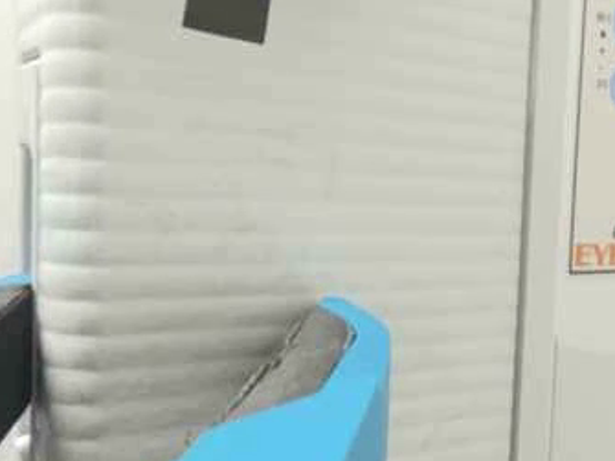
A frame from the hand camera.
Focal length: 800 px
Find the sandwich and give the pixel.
not in view
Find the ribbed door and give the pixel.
(276,157)
